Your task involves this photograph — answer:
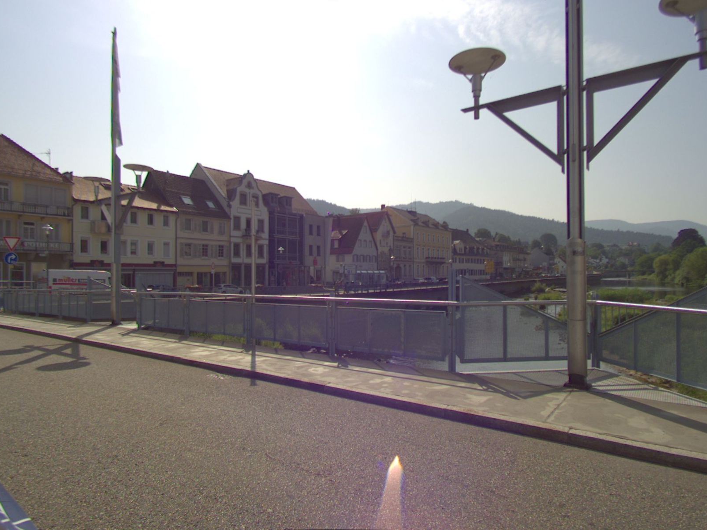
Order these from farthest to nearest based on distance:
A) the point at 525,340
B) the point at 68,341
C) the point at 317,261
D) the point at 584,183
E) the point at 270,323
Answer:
the point at 317,261
the point at 68,341
the point at 270,323
the point at 525,340
the point at 584,183

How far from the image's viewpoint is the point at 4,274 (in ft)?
117

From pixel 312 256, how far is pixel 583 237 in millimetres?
65304

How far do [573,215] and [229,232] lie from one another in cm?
5369

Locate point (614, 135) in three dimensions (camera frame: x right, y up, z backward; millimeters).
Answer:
(3126, 1511, -5433)

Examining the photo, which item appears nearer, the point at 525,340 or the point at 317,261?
the point at 525,340

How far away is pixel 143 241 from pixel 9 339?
3809 centimetres

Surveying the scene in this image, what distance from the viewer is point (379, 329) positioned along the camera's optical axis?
7.22m

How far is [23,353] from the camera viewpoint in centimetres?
869

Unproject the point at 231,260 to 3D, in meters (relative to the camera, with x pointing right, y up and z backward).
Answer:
(-15.71, 0.50, -56.18)

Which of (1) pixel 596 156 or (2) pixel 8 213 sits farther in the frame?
(2) pixel 8 213

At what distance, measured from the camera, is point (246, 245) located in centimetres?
5827

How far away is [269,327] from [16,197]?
39358 millimetres

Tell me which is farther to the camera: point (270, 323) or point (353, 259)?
point (353, 259)

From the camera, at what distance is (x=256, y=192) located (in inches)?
2361

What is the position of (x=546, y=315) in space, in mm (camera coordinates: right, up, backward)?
(2827, -717, -6609)

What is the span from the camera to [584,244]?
5.54 meters

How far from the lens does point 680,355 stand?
212 inches

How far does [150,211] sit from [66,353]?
136 ft

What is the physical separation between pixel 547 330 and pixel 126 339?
8738 mm

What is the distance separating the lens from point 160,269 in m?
47.5

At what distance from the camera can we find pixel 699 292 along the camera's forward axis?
5104 mm

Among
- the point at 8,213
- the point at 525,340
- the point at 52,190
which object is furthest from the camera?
the point at 52,190
